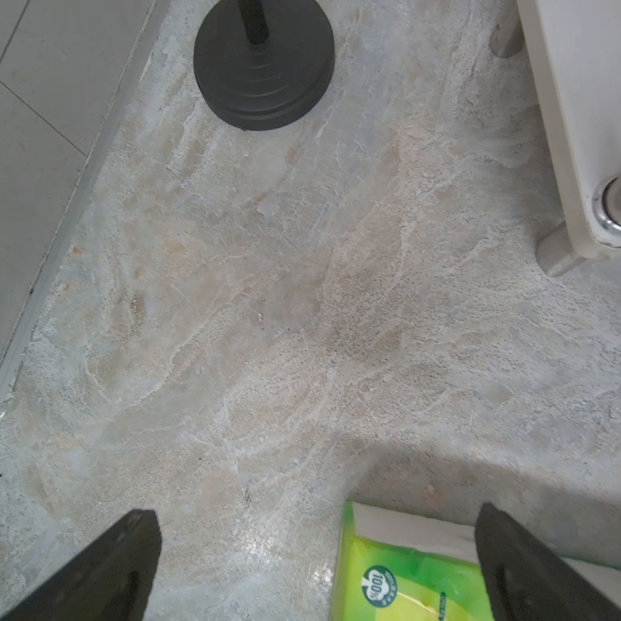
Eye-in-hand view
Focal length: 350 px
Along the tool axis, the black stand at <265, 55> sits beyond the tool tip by 25.2 cm.
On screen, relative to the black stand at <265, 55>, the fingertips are lower.
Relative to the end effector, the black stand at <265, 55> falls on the left.
